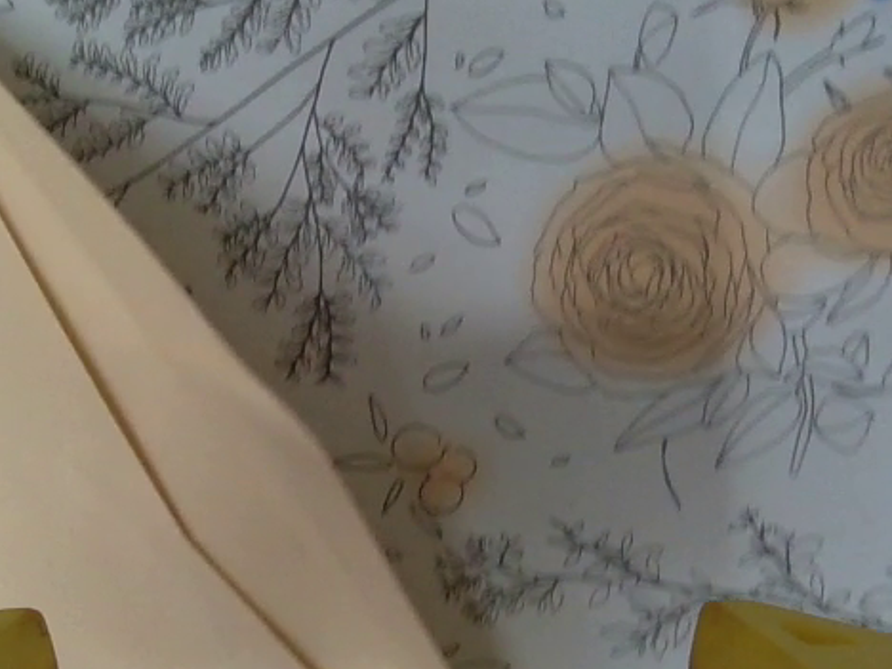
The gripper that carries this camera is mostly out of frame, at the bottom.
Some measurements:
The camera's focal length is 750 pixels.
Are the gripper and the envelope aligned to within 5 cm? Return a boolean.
False
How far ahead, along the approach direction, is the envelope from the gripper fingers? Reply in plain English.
About 6.8 cm along the axis.
